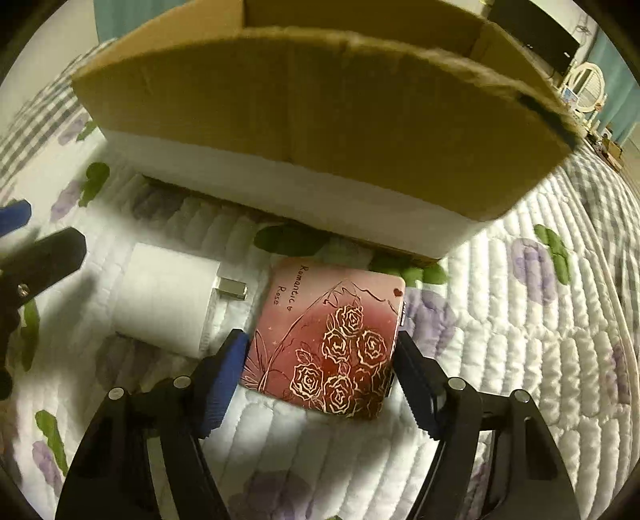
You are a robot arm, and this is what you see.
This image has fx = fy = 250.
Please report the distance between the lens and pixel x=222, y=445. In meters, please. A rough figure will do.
Somewhere near 0.08 m.
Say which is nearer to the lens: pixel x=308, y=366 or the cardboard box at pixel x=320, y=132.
Should be the cardboard box at pixel x=320, y=132.
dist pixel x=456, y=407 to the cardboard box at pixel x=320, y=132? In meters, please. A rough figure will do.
Straight line: 0.10 m.
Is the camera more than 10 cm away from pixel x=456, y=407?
no
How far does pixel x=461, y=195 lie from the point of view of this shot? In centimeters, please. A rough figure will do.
7 cm from the camera.
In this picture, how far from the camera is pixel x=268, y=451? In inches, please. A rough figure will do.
The camera is 3 in from pixel x=268, y=451.
